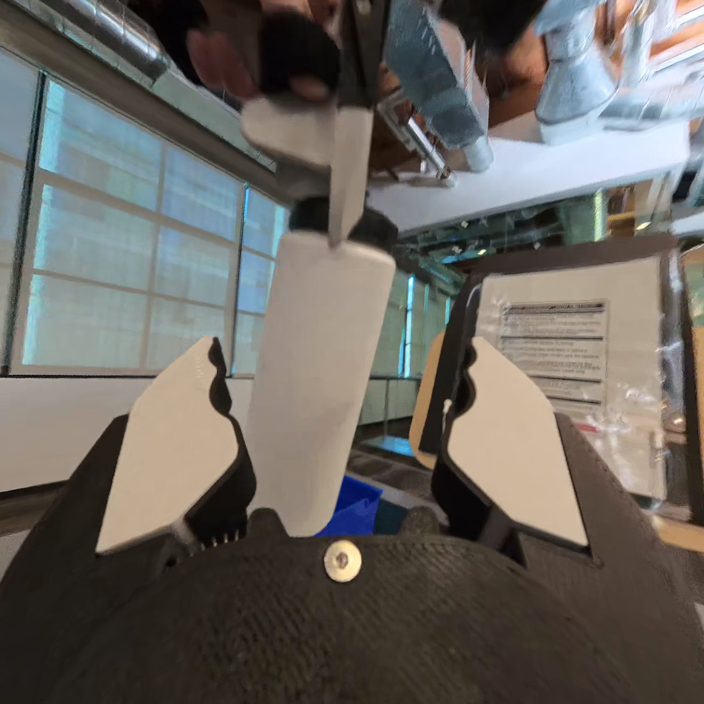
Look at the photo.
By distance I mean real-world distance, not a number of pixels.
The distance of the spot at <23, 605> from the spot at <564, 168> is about 3.24 metres.
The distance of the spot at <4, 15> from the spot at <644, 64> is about 3.75 metres.
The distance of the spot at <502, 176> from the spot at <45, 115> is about 3.42 metres.
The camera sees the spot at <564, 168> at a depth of 2.38 metres.
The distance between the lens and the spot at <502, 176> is 2.67 metres.
